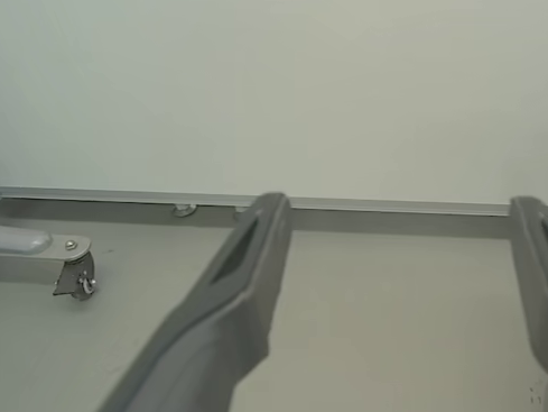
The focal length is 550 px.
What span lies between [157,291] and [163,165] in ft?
0.553

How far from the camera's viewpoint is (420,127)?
65.6 centimetres

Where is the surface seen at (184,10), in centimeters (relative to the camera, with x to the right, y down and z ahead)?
(-10.2, -22.5, 64.7)

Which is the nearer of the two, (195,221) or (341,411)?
(341,411)

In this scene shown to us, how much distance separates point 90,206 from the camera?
0.952m

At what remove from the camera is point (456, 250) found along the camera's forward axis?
730 mm

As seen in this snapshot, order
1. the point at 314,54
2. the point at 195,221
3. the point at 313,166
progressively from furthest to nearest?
the point at 195,221, the point at 313,166, the point at 314,54

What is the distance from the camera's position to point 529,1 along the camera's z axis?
0.533 metres

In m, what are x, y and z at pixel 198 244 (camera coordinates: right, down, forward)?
(-0.105, 0.055, 0.837)

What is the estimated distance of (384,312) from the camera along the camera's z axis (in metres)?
0.672

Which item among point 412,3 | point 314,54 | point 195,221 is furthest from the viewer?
point 195,221

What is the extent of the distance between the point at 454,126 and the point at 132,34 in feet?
1.321

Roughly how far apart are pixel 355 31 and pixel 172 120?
0.899ft

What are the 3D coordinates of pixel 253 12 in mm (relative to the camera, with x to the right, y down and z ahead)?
(-23, -219, 626)

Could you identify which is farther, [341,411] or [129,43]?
[129,43]

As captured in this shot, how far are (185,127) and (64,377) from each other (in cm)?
32.5

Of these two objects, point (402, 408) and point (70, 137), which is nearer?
point (402, 408)

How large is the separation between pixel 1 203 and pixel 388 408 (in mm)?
670

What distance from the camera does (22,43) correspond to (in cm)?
72.8

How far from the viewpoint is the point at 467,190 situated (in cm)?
69.2

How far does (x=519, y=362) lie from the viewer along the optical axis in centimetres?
58.4

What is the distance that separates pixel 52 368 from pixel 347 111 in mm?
459

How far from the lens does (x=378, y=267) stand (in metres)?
0.733
